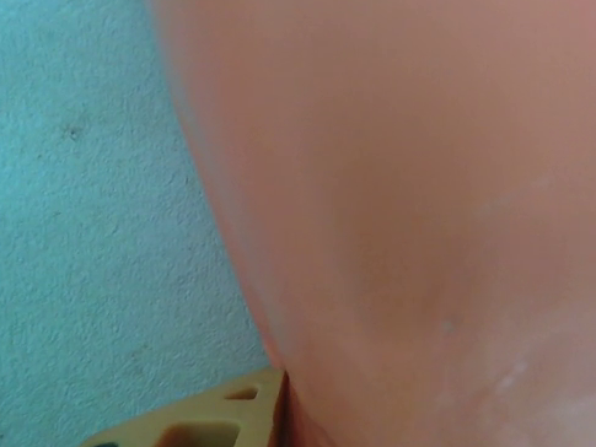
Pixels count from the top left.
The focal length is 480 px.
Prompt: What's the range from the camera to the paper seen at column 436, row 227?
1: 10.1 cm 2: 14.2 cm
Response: 1

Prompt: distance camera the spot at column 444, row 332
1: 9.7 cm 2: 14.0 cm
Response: 1

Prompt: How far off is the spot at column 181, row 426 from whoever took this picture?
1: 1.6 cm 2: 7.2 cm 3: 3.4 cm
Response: 2

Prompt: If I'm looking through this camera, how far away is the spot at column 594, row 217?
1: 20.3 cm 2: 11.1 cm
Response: 2

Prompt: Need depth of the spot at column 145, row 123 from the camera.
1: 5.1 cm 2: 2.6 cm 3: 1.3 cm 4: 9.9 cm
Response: 4

